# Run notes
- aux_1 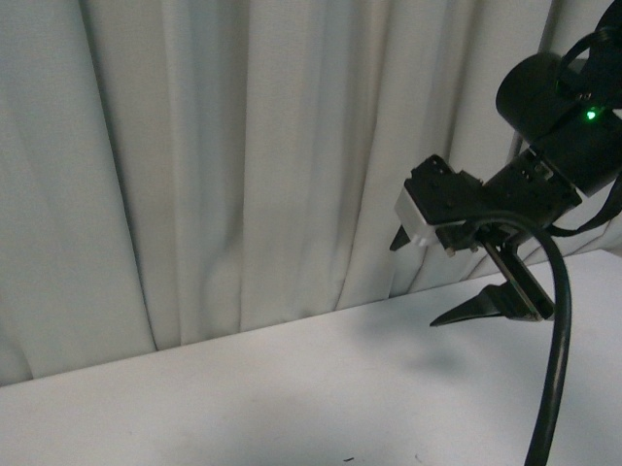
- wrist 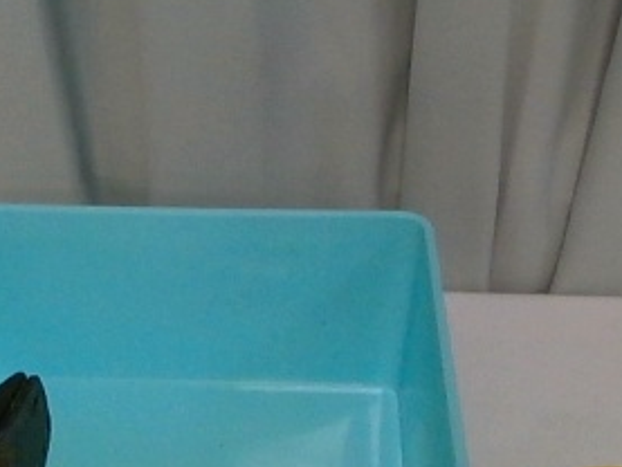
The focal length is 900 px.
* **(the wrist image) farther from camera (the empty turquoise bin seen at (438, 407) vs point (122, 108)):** point (122, 108)
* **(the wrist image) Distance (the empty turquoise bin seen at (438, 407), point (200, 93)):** 8.1 in
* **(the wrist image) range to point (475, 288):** 20.7 in
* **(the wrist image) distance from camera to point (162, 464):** 16.6 in
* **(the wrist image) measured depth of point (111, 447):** 16.9 in
